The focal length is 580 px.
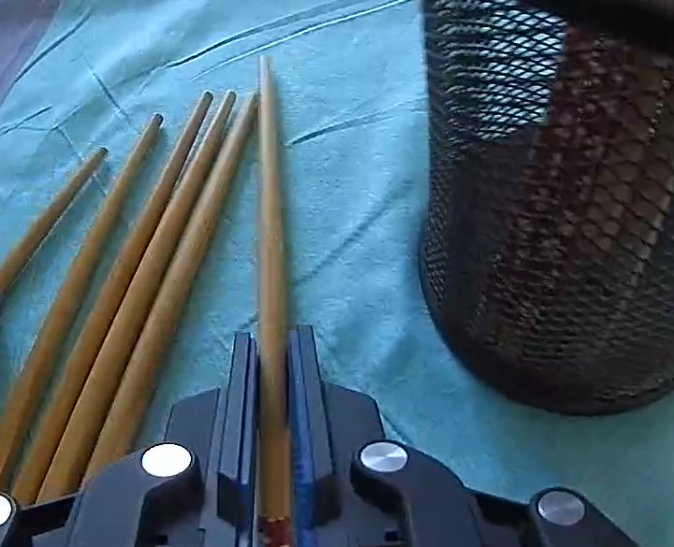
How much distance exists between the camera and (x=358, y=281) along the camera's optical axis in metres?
0.136

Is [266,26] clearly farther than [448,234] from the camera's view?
Yes

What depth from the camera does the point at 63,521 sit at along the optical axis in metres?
0.068

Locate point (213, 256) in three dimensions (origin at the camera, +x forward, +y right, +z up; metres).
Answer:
(0.145, -0.031, 0.004)

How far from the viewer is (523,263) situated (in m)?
0.093

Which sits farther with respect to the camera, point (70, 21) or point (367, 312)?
point (70, 21)

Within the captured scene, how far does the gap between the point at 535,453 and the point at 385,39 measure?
138 mm

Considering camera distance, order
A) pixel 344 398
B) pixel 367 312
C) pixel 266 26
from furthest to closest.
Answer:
pixel 266 26 > pixel 367 312 > pixel 344 398

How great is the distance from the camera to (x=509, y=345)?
0.112m

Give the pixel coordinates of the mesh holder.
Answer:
[638, 217]

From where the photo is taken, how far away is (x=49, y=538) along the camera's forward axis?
0.212ft

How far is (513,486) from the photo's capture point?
108mm

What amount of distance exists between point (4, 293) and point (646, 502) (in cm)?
17.1

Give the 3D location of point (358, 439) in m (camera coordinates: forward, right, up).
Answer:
(0.089, 0.004, -0.026)

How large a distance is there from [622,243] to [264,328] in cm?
7.7

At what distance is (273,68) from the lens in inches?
7.15

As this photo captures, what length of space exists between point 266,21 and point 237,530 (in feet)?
0.589

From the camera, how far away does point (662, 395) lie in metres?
0.111
